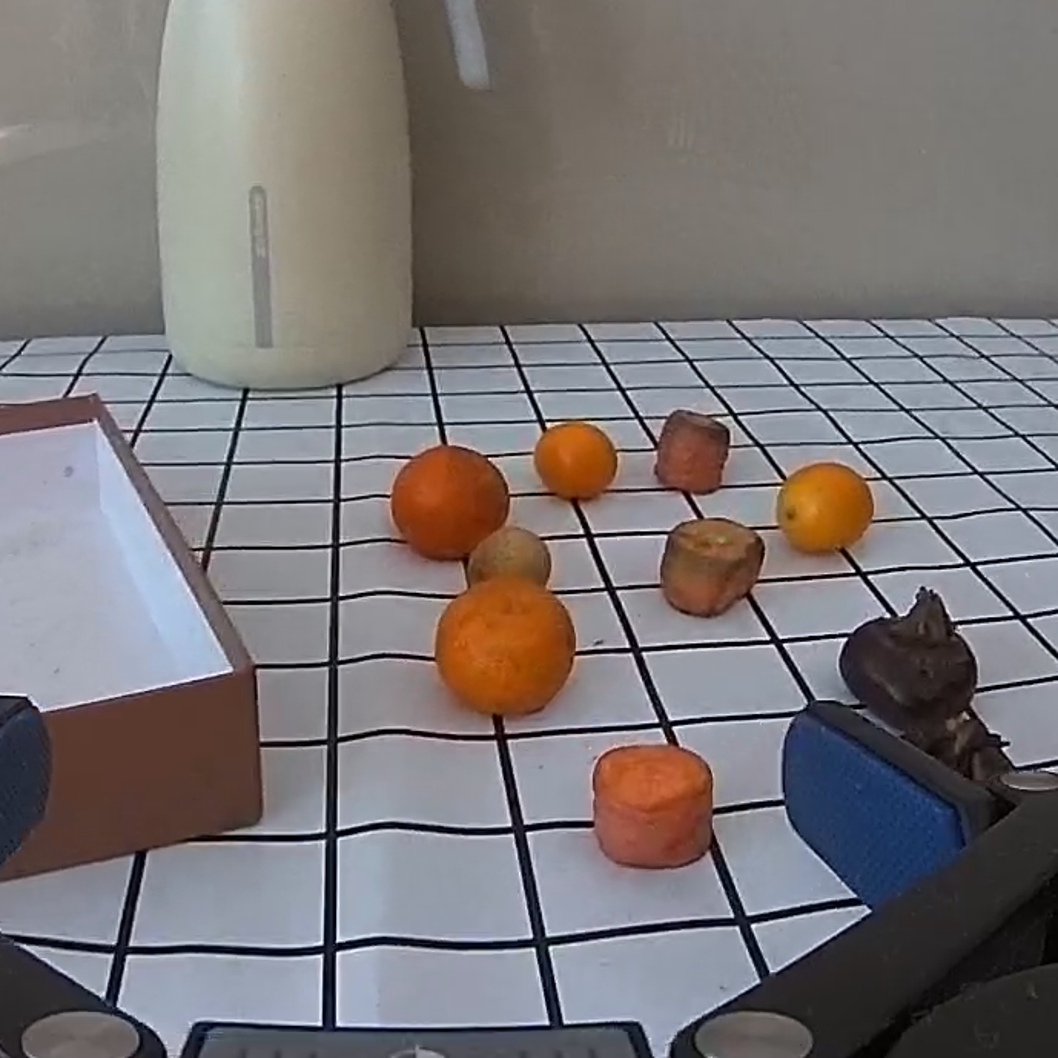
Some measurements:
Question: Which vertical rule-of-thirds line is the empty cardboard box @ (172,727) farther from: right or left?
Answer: right

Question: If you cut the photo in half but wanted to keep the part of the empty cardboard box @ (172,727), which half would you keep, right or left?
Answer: left

